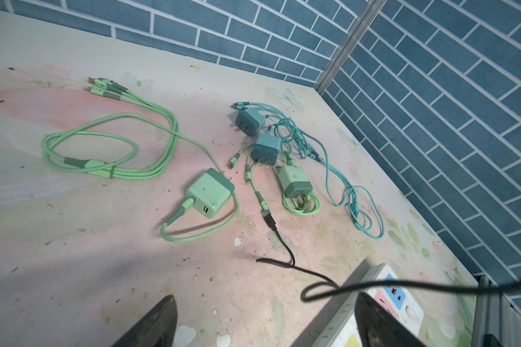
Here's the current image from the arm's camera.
[INFO] pre-approach gripper alignment for the plug at (249, 119): left by 2 cm, up by 3 cm
[INFO] the plug at (249, 119) offset from the jaw tips along pointing direction: 31 cm
[INFO] depth to the teal adapter at (265, 152): 32 cm
